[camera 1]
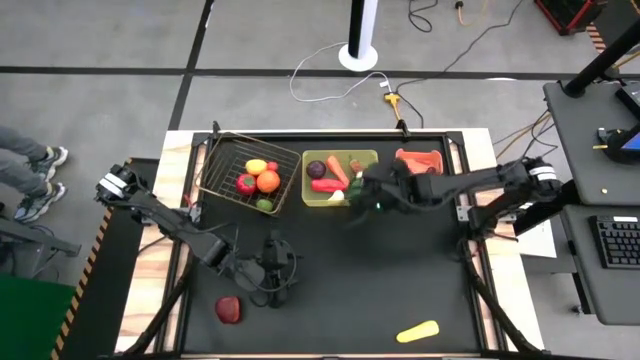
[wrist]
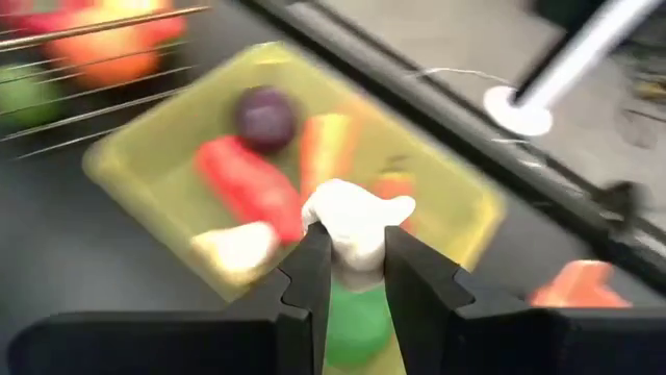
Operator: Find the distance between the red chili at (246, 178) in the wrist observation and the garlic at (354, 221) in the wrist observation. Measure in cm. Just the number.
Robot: 19.4
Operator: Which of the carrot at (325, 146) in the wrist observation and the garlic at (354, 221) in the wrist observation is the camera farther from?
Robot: carrot
